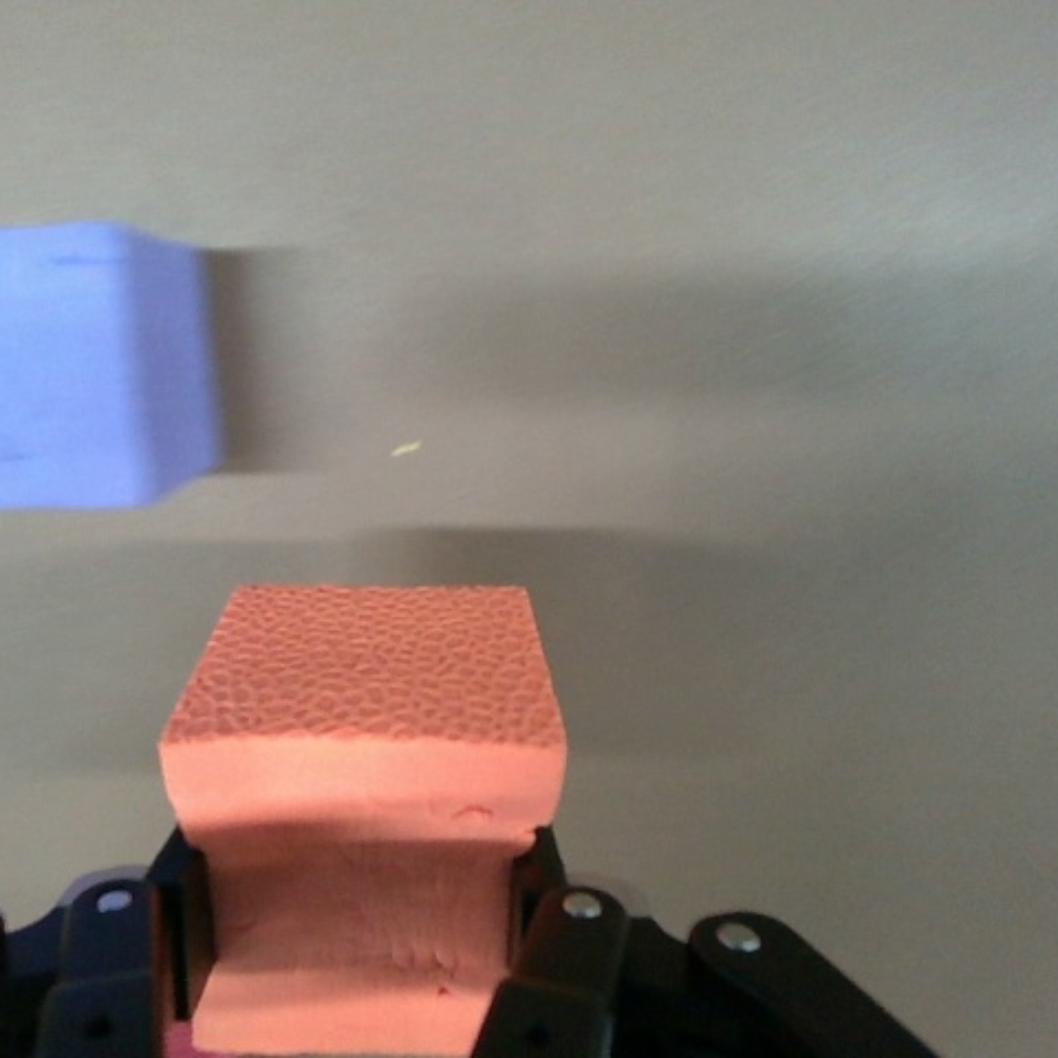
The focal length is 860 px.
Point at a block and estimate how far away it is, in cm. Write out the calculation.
Pixel: (31, 369)
Endpoints: (16, 228), (29, 505)
Apparent size = √((29 - 16)² + (505 - 228)²) = 277 px
Physical size ≈ 5.7 cm
Depth = focal length × physical size / apparent size = 860 × 5.7 / 277 = 17.7 cm
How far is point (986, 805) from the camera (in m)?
0.26
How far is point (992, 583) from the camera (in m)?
0.24
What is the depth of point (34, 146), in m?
0.22
